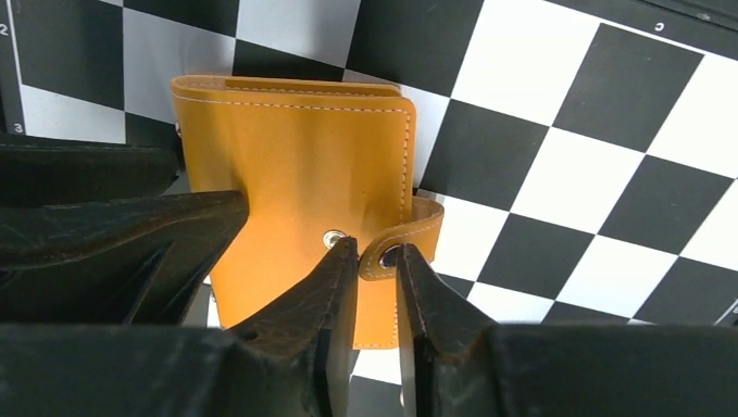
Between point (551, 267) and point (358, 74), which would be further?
point (551, 267)

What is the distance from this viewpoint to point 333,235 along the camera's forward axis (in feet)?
0.53

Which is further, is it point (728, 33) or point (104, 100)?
point (104, 100)

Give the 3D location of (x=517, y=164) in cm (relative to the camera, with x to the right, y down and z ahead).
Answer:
(5.2, -1.5, 16.3)

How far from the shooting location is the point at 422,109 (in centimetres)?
15.5

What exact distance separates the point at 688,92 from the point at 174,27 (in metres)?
0.17

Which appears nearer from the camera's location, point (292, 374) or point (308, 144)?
point (292, 374)

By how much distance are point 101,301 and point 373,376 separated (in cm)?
14.2

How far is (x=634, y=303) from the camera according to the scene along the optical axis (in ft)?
0.63

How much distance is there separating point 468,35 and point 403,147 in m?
0.04

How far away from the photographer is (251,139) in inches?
5.73

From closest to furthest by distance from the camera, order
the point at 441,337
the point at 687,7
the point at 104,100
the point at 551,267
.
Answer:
the point at 441,337 → the point at 687,7 → the point at 104,100 → the point at 551,267

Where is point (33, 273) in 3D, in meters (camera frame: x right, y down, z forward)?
(-0.065, 0.013, 0.093)

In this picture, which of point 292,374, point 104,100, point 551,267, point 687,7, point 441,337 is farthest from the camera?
point 551,267

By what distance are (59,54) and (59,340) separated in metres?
0.16

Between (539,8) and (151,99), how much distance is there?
5.08 inches

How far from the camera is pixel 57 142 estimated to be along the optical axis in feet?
0.43

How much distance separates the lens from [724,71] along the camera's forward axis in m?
0.14

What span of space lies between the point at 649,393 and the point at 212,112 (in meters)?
0.14

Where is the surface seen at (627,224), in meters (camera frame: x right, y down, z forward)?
(0.097, 0.006, 0.172)

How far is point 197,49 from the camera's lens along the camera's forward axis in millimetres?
151

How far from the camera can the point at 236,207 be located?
6.01 inches

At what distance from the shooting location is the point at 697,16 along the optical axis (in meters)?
0.13
